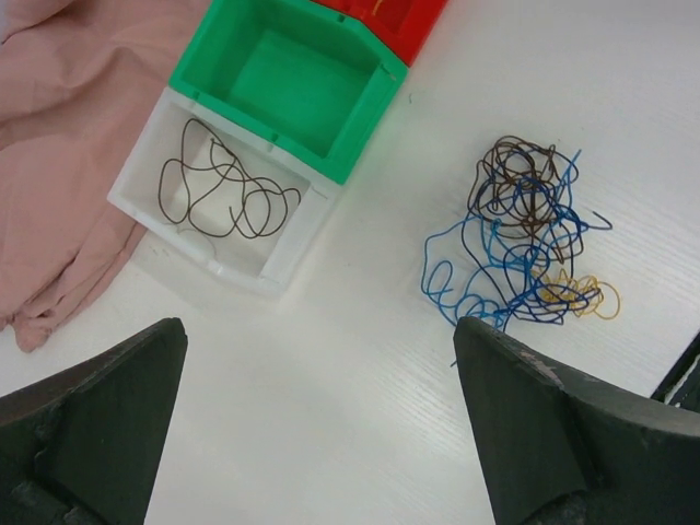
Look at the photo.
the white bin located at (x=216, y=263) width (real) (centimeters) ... 12
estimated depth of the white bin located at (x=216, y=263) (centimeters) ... 41
